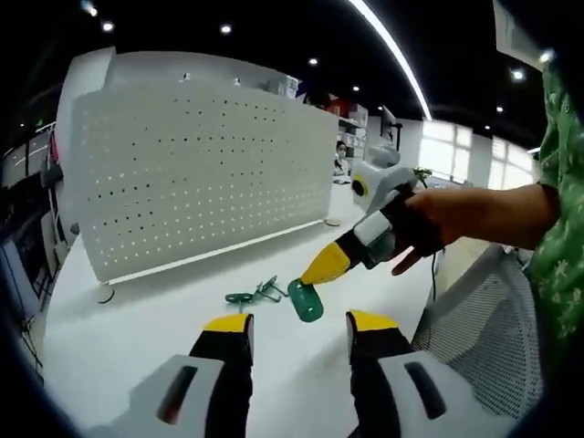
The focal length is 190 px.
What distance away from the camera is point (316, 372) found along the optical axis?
183 mm

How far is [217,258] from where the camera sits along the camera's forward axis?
400 millimetres

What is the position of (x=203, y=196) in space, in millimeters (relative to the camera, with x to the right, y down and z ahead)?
(-188, -54, 356)

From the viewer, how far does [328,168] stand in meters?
0.611

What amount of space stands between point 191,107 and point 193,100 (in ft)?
0.045

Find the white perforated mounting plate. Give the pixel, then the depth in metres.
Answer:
(201,173), 0.337 metres

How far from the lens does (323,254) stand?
171 millimetres

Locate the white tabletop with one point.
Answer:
[137,338]

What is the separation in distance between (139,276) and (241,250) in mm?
253

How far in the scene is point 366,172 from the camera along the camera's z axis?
0.698ft

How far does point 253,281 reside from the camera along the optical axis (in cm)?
34.5

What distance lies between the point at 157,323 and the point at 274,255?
0.297m

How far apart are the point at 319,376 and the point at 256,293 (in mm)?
173

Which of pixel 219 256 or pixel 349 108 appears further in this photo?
pixel 349 108

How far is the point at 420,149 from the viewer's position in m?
4.469

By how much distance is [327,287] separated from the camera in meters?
0.345

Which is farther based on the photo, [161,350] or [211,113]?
[211,113]

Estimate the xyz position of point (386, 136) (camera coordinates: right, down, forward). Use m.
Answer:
(0.995, -0.967, 1.827)

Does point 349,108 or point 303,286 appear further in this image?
point 349,108
